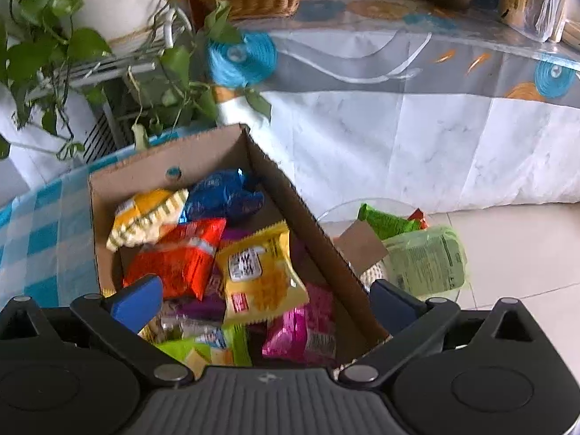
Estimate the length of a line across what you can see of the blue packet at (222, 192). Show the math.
Physical size: about 4.9 cm
Opposite edges: (221, 218), (223, 170)
Size in pixels = sqrt((223 - 221)^2 + (218 - 170)^2) = 48 px
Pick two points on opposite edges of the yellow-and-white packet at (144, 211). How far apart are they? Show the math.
Physical size: about 4.3 cm
Opposite edges: (141, 194), (152, 243)
Size in pixels = sqrt((152 - 141)^2 + (243 - 194)^2) = 50 px
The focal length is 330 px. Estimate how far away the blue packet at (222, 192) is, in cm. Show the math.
Depth = focal length * physical size / size in pixels = 330 * 4.9 / 48 = 33.7 cm
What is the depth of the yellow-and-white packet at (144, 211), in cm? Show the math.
Depth = focal length * physical size / size in pixels = 330 * 4.3 / 50 = 28.4 cm
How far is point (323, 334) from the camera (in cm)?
23.6
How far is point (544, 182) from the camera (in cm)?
59.3
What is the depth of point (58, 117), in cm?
54.3
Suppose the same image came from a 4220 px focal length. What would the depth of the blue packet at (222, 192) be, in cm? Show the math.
Depth = focal length * physical size / size in pixels = 4220 * 4.9 / 48 = 430.8 cm
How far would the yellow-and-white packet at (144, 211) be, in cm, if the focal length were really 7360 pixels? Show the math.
Depth = focal length * physical size / size in pixels = 7360 * 4.3 / 50 = 633.0 cm
